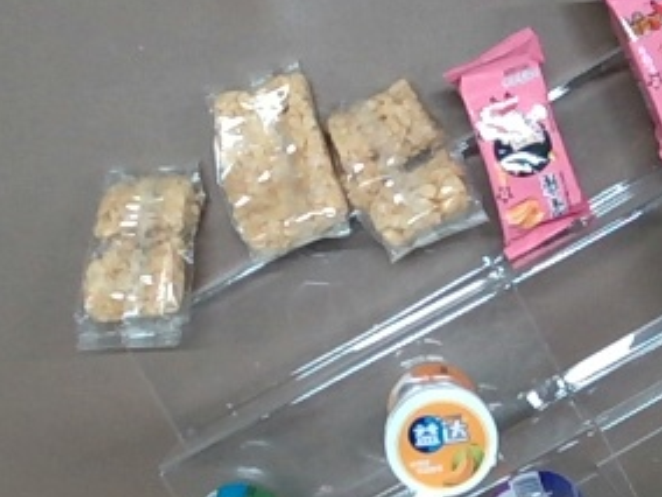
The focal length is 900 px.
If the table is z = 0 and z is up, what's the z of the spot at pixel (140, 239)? Its height is 34 millimeters.
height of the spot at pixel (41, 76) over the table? It's 0 millimeters up.
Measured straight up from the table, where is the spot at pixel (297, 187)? It's 38 millimeters up.
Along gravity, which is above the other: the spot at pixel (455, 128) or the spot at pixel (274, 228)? It's the spot at pixel (274, 228).
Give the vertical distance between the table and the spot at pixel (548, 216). It's 61 millimeters up.
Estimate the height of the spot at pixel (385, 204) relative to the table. Its height is 50 millimeters.
